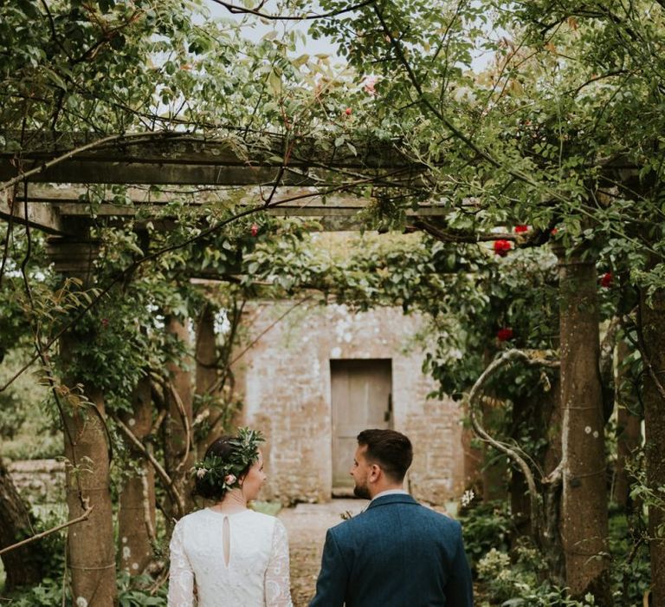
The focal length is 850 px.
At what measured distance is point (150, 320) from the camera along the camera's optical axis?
6477 millimetres

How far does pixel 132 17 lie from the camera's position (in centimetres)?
344

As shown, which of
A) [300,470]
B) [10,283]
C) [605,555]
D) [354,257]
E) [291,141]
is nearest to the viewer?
[291,141]

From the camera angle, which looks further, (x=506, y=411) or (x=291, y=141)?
(x=506, y=411)

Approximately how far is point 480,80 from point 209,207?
1538mm

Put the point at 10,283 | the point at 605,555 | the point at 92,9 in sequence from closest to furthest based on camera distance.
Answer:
the point at 92,9 < the point at 605,555 < the point at 10,283

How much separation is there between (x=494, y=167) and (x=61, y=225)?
3503 millimetres

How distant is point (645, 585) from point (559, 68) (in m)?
3.46

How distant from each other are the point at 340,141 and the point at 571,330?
2.02m

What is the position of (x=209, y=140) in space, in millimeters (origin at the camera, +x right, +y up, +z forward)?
(-581, 768, 4016)

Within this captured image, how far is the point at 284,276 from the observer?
695cm

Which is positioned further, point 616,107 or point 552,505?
point 552,505

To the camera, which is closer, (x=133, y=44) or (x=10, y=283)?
(x=133, y=44)

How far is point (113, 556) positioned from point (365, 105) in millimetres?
3743

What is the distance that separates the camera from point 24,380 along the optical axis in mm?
12742

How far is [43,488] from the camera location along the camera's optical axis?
12.8 meters

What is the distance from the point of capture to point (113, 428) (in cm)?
690

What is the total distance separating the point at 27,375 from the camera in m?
12.7

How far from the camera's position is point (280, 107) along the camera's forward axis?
3.89 meters

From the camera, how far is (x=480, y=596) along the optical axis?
7.66m

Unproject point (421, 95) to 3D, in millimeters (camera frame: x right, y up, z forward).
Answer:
(335, 783, 3221)

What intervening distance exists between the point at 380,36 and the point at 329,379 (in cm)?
1017

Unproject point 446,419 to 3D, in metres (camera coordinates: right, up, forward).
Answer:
(1.76, -1.79, 13.20)
